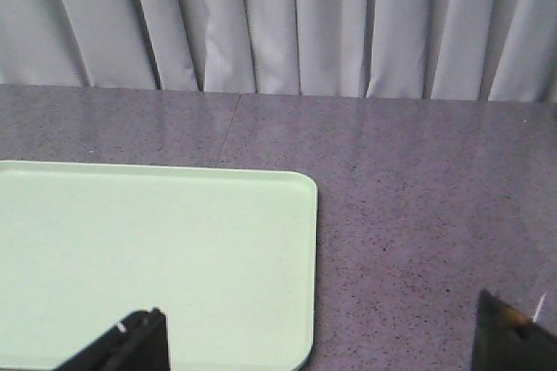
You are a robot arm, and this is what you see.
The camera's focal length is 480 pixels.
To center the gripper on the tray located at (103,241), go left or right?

Left

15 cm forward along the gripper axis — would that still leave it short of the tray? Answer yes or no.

Yes

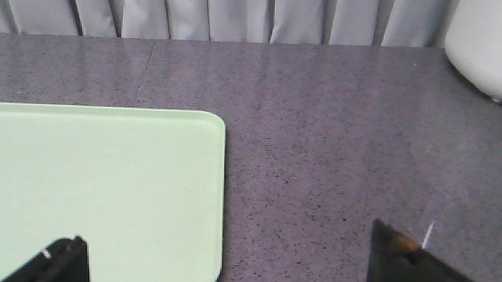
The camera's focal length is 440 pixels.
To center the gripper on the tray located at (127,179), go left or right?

Left

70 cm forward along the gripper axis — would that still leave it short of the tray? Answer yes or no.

No

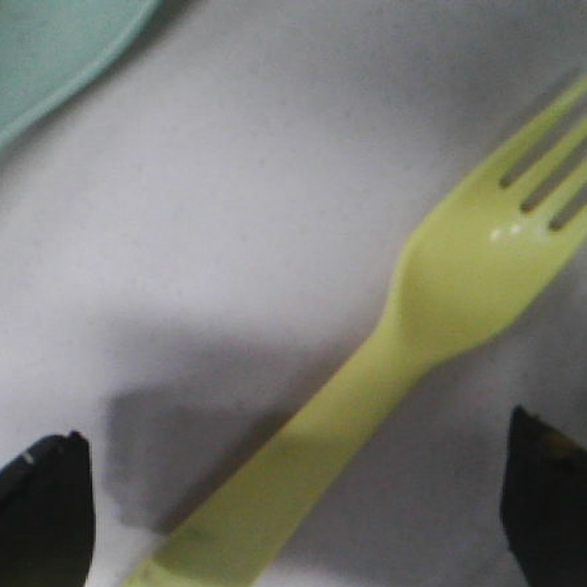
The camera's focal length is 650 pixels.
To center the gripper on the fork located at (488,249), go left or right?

Right

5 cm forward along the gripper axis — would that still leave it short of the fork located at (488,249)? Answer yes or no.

No

